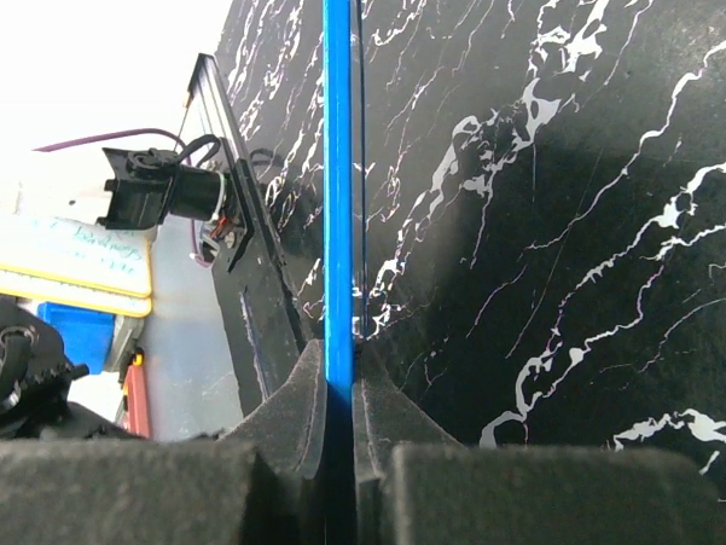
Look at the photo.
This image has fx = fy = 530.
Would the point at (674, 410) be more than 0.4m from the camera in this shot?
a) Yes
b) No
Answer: b
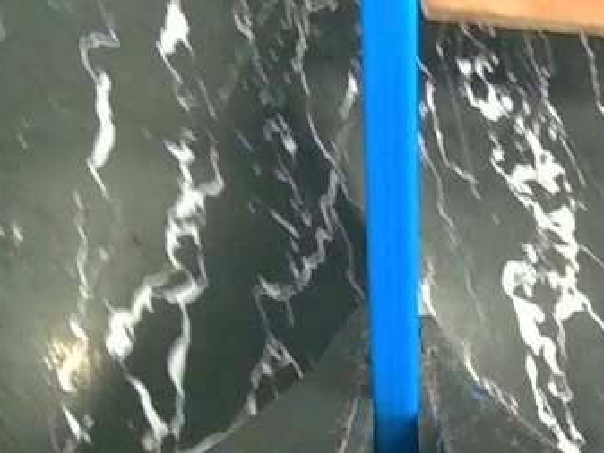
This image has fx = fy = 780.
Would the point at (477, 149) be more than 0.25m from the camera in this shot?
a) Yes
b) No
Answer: a
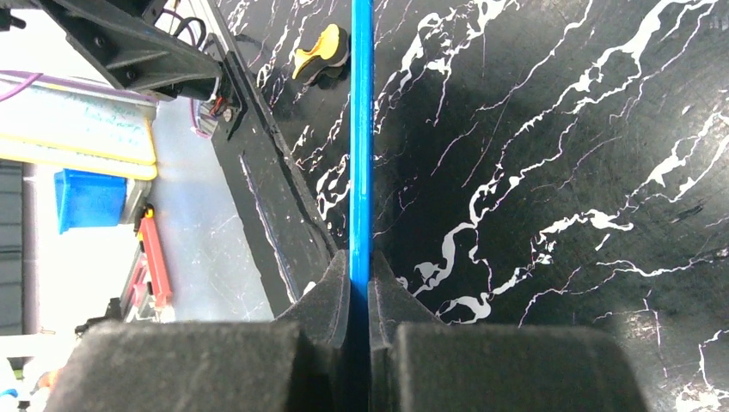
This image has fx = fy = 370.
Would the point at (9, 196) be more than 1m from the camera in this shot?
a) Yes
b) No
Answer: a
